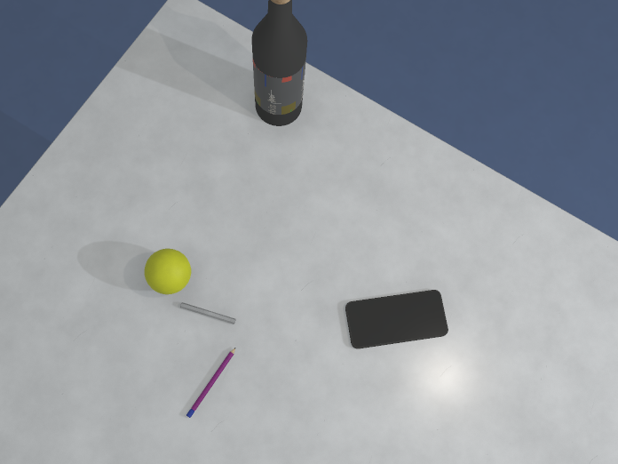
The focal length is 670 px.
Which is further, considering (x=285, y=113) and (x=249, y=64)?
(x=249, y=64)

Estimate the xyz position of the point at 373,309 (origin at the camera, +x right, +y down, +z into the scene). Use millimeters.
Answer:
(96, 115, 999)

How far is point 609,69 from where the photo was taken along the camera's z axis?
2.109 metres

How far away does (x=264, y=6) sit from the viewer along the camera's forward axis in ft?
6.936

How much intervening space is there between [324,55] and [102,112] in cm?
111.8

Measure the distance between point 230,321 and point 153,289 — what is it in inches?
4.74

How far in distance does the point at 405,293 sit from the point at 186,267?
325 millimetres

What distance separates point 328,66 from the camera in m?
2.063

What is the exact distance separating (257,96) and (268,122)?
0.062 meters

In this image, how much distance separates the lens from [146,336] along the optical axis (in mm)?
979

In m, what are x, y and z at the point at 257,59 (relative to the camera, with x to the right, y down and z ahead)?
(-0.070, -0.236, 0.924)

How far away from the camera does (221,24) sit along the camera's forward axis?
113.9 cm

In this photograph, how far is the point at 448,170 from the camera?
1.081 metres

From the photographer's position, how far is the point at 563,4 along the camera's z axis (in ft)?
7.125

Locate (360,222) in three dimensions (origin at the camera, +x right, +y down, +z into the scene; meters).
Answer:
(0.081, -0.014, 1.047)

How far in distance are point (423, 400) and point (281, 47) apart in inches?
20.93

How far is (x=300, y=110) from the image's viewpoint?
1090mm

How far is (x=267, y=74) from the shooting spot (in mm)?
942

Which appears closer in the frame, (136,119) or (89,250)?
(89,250)

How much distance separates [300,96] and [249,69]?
0.433ft

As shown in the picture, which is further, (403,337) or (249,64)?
(249,64)
